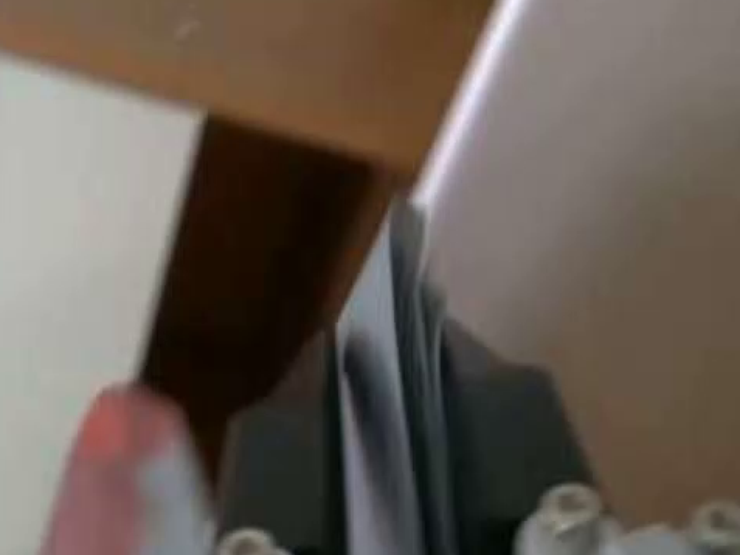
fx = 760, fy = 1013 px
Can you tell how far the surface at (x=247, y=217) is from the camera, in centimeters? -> 76.4 cm
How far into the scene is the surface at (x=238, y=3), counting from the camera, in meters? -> 0.409 m
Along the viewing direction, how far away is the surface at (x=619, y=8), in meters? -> 0.160 m
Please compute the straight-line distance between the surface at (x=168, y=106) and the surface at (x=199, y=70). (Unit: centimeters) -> 1.9 cm
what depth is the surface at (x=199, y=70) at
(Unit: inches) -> 13.7 in
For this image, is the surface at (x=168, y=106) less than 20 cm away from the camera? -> nope
